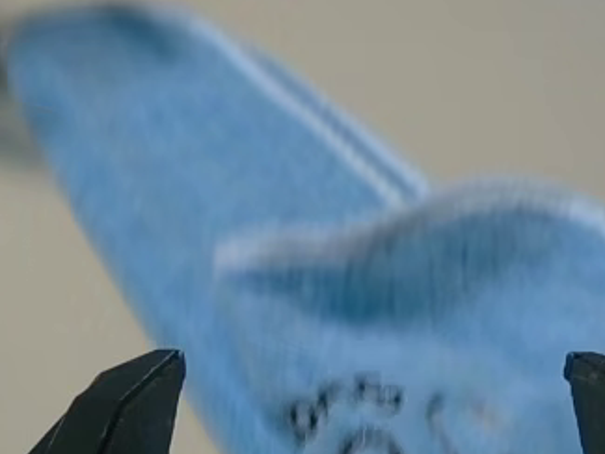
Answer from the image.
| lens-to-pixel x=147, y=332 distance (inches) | 9 |
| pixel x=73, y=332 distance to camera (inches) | 9 |
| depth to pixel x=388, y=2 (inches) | 17 |
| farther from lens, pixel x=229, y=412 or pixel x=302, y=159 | pixel x=302, y=159 |
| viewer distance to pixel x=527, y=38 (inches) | 17 |
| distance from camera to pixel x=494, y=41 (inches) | 16 |
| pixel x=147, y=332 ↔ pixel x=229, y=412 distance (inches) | 2 |
